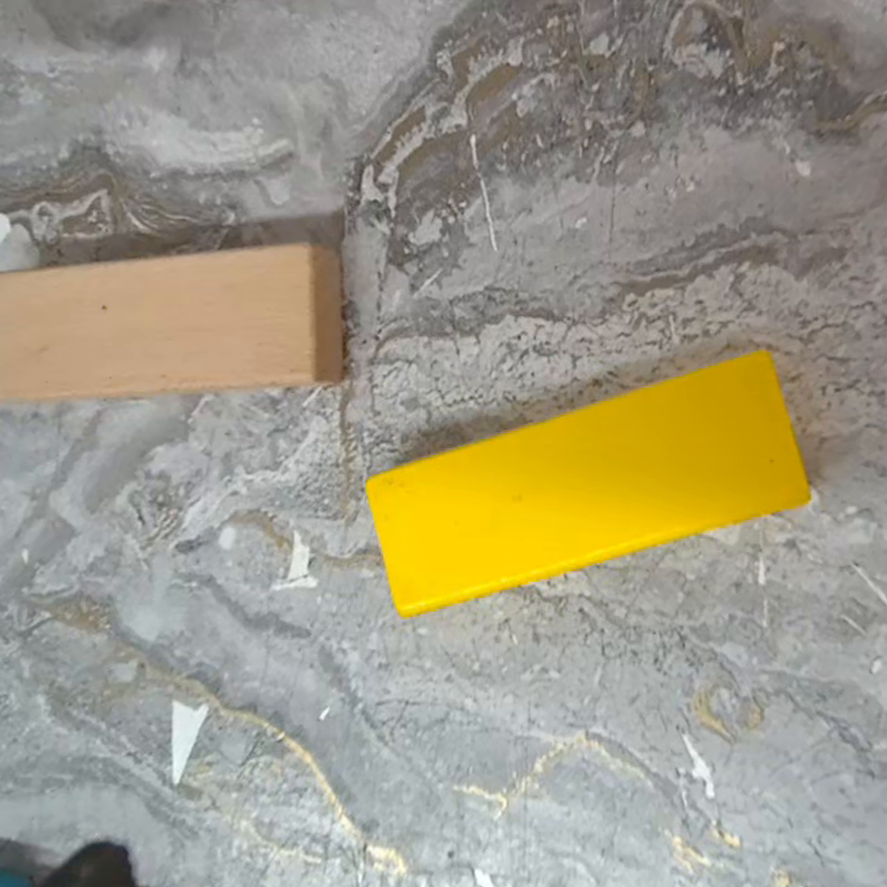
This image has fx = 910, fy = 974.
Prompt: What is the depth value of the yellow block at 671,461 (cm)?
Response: 18.6

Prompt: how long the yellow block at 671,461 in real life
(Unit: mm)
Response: 91

